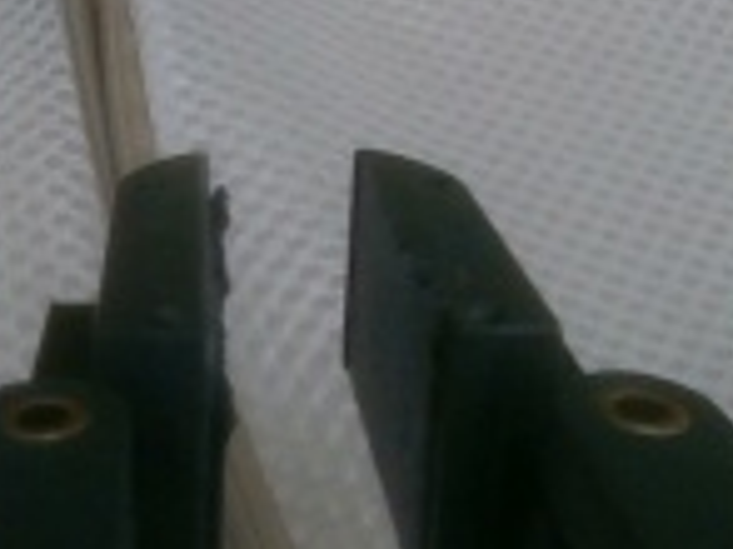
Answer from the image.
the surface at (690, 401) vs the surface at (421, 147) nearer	the surface at (690, 401)
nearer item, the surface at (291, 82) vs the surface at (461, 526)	the surface at (461, 526)
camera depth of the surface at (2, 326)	0.15 m
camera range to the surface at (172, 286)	0.08 m
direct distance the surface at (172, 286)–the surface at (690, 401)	0.04 m
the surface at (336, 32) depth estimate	0.18 m
